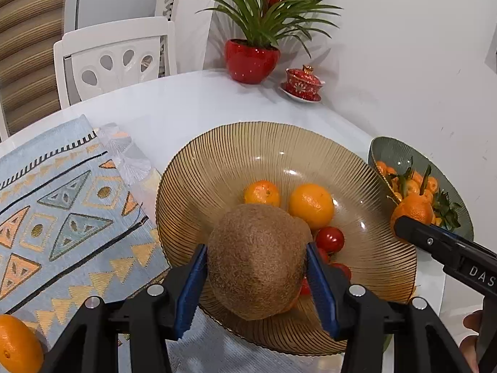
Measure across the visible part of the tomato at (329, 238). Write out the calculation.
Actual size ≈ 2.9 cm
Endpoints: (329, 226), (329, 253)
Apparent size = 253 - 226 = 27 px
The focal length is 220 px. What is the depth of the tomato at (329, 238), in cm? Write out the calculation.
Distance = focal length · actual size / apparent size = 220 · 2.9 / 27 = 23.6 cm
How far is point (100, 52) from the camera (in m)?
0.384
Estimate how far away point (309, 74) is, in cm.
49.9
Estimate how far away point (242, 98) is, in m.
0.488
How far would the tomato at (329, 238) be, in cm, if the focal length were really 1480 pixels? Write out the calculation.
Distance = focal length · actual size / apparent size = 1480 · 2.9 / 27 = 159.0 cm
